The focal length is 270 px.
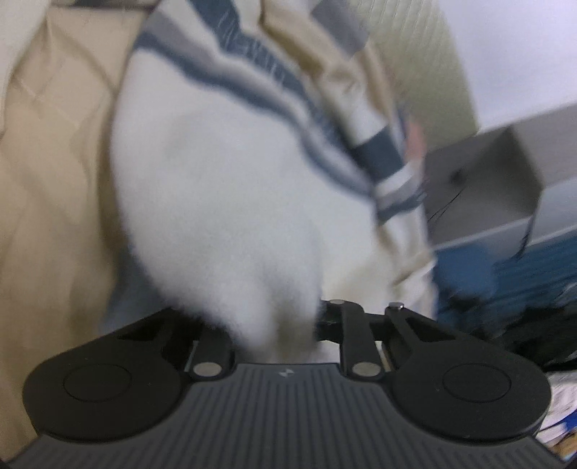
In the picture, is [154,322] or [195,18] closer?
[154,322]

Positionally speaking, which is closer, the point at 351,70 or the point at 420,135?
the point at 351,70

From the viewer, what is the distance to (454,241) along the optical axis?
1.581 m

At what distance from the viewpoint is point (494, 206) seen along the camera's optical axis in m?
1.461

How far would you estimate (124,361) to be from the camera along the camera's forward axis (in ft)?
0.183

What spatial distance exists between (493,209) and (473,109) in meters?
0.702

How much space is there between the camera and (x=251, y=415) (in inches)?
1.81

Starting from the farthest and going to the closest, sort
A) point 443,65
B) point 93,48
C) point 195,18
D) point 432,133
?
point 432,133 → point 443,65 → point 195,18 → point 93,48

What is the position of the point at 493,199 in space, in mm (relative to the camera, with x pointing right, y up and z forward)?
(1380, 204, 1483)

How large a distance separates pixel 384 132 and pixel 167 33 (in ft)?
1.453

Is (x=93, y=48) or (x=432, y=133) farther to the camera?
(x=432, y=133)

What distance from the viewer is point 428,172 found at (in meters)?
1.648

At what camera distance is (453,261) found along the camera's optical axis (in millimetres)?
1541

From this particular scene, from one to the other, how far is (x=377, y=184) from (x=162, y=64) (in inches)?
16.78

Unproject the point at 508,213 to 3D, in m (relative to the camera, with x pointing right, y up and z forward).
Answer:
(1.435, 0.106, 1.380)

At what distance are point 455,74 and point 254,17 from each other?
3.897 ft

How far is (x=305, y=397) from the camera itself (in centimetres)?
5.2

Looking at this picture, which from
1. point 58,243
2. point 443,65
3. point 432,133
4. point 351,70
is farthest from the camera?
point 432,133

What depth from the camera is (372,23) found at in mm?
848

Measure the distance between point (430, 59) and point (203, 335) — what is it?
1.371m

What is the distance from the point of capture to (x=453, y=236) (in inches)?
62.75

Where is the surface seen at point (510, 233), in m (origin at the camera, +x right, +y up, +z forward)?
(1.518, -0.033, 1.442)

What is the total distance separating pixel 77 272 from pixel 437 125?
1604 millimetres
